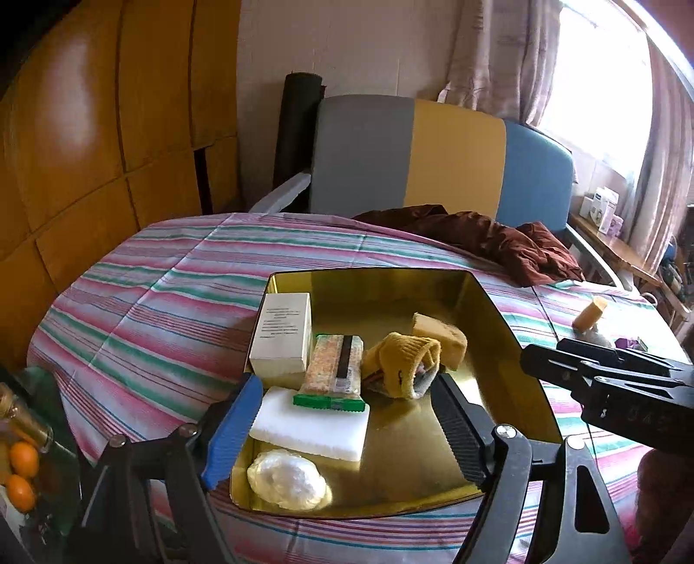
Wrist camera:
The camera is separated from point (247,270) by 42.1 centimetres.
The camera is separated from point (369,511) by 16.8 centimetres.
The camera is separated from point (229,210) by 120.8 centimetres.
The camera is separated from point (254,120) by 107.5 centimetres.
